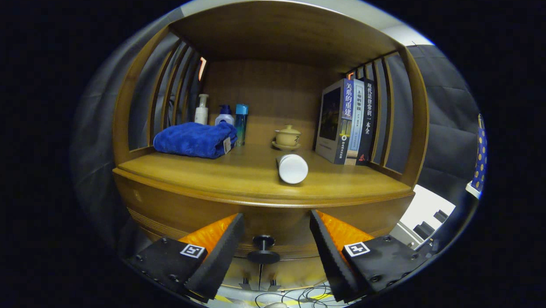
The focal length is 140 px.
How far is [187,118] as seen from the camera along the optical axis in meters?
0.439

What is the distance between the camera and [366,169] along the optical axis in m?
0.298

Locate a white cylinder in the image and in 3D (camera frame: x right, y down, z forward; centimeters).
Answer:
[293,169], at (2.6, 2.2, 18.4)

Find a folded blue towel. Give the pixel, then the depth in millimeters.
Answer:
(192, 139), 264 millimeters

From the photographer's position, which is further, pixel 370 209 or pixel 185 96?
pixel 185 96

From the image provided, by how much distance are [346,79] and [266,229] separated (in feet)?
1.326

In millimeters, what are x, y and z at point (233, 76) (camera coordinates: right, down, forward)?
(-159, -350, 477)

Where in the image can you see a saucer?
[286, 148]

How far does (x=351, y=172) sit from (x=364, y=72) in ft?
1.288

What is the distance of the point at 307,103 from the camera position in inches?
20.01

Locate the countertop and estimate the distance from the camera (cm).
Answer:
[203,172], 20.0 cm

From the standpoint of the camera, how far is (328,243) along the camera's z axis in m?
0.084

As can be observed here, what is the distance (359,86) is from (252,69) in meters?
0.398

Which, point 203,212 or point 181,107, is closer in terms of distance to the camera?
point 203,212

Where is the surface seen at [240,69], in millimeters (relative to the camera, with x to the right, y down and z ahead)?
(-132, -387, 469)

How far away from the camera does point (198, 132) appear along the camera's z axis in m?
0.291

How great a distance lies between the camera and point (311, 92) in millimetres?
495

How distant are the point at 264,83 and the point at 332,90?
0.255 meters

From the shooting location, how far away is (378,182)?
211 mm

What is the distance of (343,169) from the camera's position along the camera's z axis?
0.288 meters

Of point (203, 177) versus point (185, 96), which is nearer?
point (203, 177)
